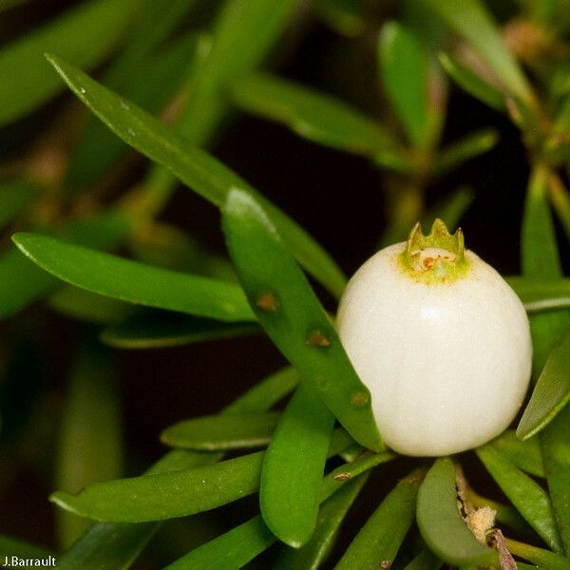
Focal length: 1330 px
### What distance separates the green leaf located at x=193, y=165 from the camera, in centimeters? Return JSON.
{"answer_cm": 6.1}

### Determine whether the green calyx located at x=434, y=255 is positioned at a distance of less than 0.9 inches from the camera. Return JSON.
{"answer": false}

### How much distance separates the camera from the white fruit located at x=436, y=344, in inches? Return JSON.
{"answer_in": 2.2}

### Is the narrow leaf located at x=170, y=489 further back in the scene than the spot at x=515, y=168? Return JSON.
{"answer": false}

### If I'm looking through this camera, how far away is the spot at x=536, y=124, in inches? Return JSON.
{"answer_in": 3.0}

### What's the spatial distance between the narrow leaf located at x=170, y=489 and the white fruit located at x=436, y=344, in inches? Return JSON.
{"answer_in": 0.5}

